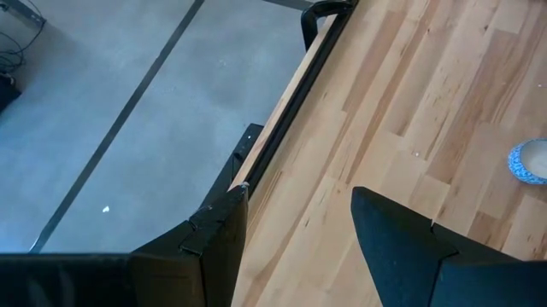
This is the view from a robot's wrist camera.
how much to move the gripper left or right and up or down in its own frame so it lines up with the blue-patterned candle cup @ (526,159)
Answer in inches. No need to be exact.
right: 13 inches, down: 3 inches

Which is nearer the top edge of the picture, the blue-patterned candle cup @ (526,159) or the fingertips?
the blue-patterned candle cup @ (526,159)

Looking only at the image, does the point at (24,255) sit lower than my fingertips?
yes

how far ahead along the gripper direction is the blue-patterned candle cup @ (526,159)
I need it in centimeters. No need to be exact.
around 26 centimeters

